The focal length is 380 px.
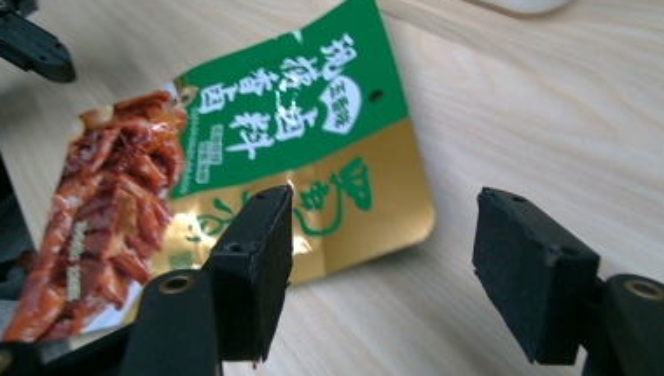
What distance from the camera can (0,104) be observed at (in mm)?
357

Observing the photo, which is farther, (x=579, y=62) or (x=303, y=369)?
(x=579, y=62)

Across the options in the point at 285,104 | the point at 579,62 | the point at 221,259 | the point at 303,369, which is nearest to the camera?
the point at 221,259

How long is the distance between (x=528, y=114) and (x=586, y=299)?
0.123m

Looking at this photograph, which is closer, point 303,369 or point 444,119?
point 303,369

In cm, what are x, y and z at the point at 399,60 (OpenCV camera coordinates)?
(3.8, -7.2, 21.2)

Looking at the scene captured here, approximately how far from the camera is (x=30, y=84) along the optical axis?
356 millimetres

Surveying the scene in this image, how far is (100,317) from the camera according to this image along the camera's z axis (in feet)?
0.625

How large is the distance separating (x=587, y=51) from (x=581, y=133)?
0.047 metres

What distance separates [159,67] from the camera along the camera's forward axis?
0.965ft

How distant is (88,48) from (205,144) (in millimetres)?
227

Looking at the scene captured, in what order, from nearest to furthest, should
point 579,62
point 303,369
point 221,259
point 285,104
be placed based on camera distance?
1. point 221,259
2. point 303,369
3. point 579,62
4. point 285,104

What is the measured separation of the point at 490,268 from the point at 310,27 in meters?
0.199

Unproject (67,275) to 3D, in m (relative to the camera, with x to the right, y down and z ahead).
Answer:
(-0.142, 0.047, 0.209)

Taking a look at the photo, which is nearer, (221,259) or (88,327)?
(221,259)

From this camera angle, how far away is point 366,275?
0.161 m

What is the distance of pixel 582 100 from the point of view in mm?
163

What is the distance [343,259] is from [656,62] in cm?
16.2

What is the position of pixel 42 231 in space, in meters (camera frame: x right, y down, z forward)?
(-0.181, 0.027, 0.244)

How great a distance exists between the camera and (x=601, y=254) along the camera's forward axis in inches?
5.25

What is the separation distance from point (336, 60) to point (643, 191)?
0.517 ft

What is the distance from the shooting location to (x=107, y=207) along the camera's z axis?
0.220 metres

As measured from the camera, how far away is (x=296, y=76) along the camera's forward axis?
224mm
